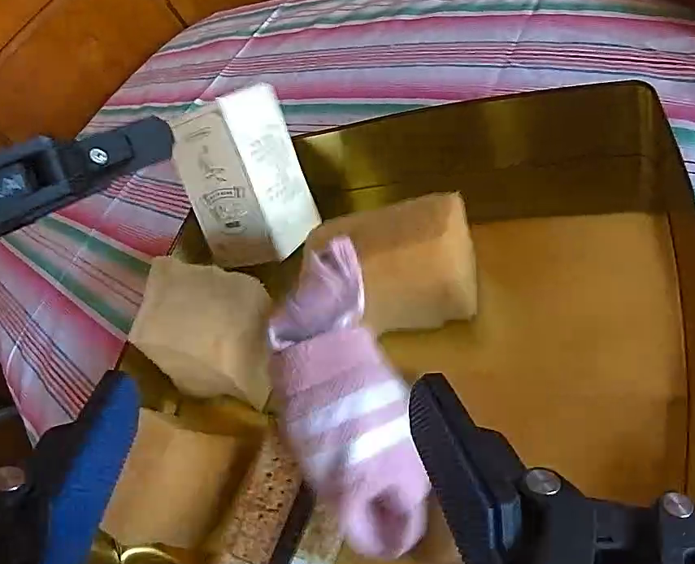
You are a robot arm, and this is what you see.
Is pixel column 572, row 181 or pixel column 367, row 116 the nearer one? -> pixel column 572, row 181
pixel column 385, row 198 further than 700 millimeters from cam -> no
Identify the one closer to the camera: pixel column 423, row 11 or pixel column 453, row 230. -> pixel column 453, row 230
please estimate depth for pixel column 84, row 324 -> 367 millimeters
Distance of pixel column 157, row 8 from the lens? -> 757 millimeters
